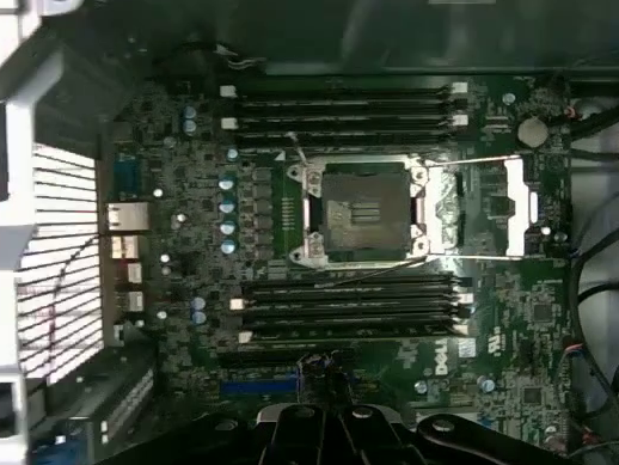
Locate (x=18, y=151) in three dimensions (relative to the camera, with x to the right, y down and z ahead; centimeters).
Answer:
(-10.9, -3.1, 17.4)

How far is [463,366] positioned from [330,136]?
0.589ft

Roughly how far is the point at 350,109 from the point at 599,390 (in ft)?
0.865

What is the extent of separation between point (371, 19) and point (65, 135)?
15.8 cm

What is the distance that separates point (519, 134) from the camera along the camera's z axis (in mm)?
313

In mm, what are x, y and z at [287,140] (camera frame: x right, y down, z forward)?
(-14, -60, 308)

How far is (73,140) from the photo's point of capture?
0.240m

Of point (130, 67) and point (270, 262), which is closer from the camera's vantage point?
point (130, 67)

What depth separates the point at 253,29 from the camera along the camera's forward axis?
0.228 metres

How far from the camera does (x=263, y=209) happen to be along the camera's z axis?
1.012ft

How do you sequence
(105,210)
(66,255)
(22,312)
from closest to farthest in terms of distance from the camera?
(22,312) < (66,255) < (105,210)

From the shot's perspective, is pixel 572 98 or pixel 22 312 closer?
pixel 22 312

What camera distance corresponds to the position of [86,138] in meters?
0.250

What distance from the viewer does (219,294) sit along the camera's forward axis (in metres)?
0.312

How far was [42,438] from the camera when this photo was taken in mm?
198

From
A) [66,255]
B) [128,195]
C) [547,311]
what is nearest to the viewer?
[66,255]

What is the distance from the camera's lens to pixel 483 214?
1.046ft

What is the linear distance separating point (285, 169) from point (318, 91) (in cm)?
5.5

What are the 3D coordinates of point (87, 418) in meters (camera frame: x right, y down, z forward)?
(-0.098, 0.083, 0.205)

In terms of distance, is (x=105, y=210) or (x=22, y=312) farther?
(x=105, y=210)

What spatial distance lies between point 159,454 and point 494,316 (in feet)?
0.919

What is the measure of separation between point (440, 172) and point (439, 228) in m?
0.037

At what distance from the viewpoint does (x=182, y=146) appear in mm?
309
